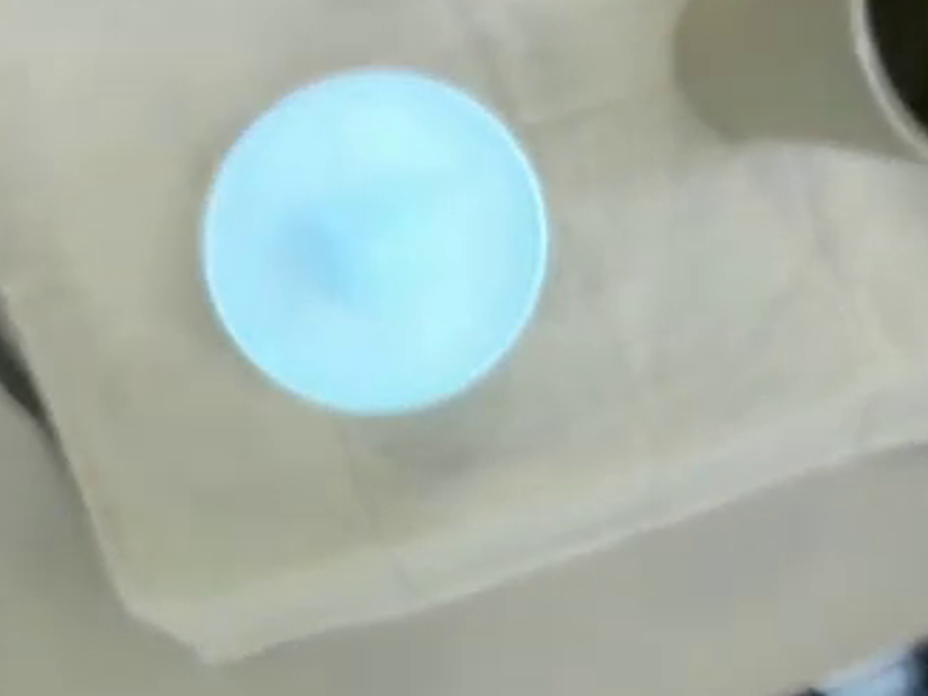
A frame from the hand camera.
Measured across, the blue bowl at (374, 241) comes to 12 cm.
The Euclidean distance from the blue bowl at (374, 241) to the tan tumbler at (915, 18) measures 20 cm.
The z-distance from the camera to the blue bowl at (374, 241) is 35 cm.
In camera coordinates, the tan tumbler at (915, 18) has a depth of 30 cm.
